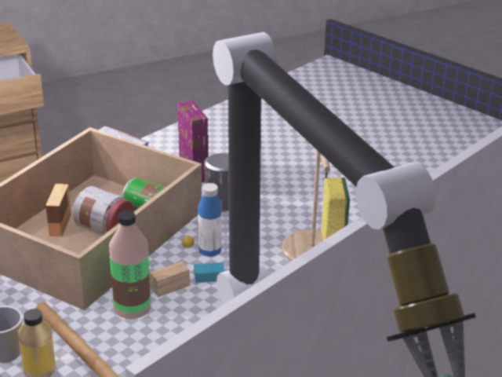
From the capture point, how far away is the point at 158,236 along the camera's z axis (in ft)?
6.363

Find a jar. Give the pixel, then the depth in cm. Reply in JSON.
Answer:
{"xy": [99, 210], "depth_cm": 192.9}

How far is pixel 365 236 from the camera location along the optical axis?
160.3 centimetres

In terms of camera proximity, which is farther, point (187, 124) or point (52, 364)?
point (187, 124)

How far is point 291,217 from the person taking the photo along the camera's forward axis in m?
2.057

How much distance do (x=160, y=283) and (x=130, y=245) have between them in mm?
148

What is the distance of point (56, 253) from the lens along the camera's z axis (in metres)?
1.744

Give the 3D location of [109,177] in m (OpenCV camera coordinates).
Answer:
(-0.322, -0.026, 2.164)

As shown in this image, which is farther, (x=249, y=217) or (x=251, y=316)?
(x=249, y=217)

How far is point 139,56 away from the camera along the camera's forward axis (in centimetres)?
472.0

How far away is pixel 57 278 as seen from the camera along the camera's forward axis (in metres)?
1.776

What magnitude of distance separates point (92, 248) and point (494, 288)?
3.093 feet

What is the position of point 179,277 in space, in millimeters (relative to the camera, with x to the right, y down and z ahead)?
(-137, 170, 1821)

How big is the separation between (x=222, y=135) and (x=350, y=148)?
1.142 metres

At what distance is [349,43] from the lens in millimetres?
2722

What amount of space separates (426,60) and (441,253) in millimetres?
844

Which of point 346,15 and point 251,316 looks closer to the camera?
point 251,316

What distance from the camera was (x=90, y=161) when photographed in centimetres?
216.1
